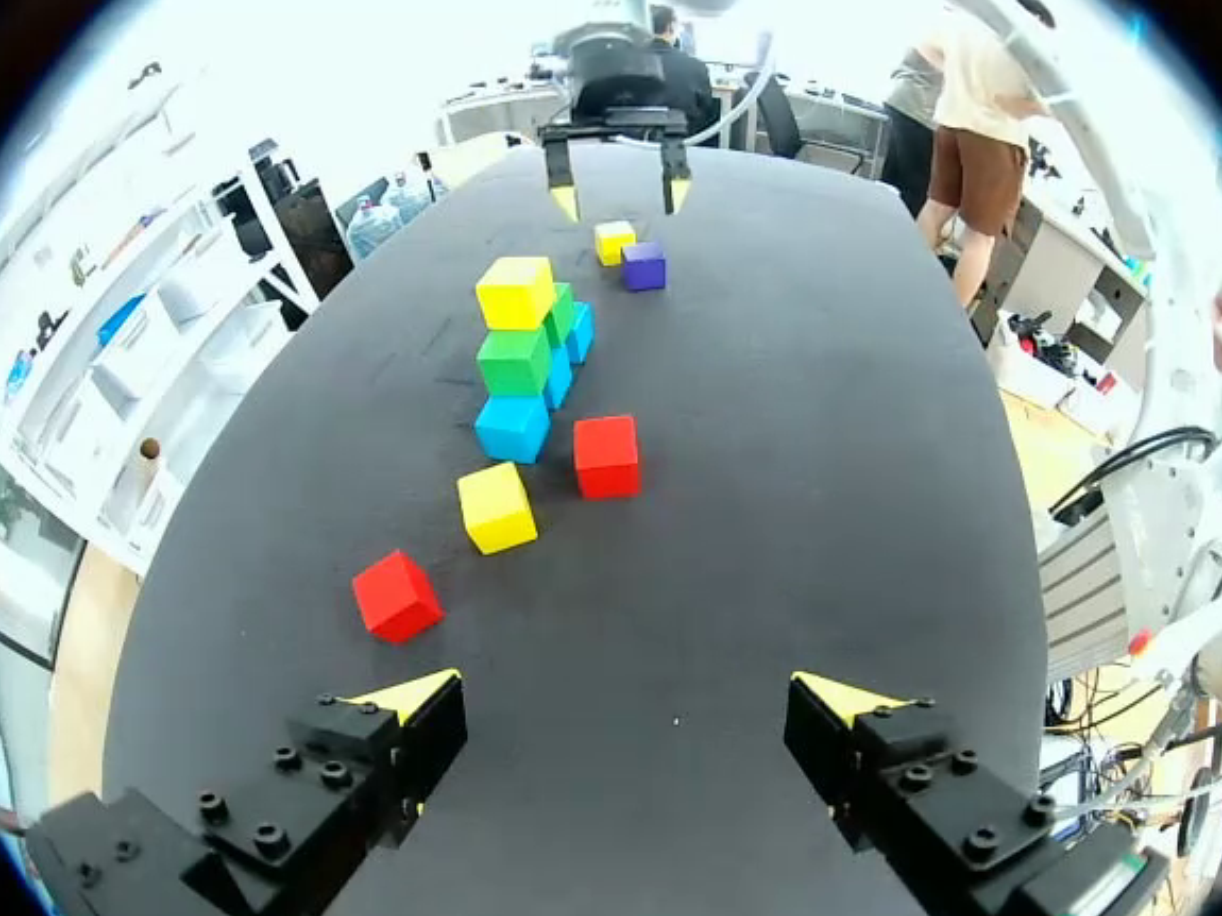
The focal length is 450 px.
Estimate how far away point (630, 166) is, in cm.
50.6
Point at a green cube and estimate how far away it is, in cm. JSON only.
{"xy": [515, 358], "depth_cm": 21.3}
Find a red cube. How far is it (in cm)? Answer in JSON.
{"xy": [398, 602], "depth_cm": 18.5}
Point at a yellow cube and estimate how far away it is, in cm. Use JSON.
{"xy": [498, 515], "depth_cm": 20.4}
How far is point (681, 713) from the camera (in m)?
0.184
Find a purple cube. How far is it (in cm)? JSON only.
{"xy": [642, 260], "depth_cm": 30.4}
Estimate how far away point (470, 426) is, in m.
0.269
